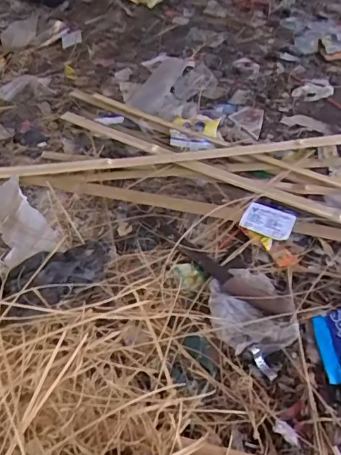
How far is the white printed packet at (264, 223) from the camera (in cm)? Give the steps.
Endpoints: (242, 213), (291, 231)
Physical span ≈ 11.5 cm
Apparent span = √((291 − 242)² + (231 − 213)²) = 52 px
Focal length ≈ 480 px
Depth = focal length × physical span / apparent span = 480 × 11.5 / 52 = 106.2 cm
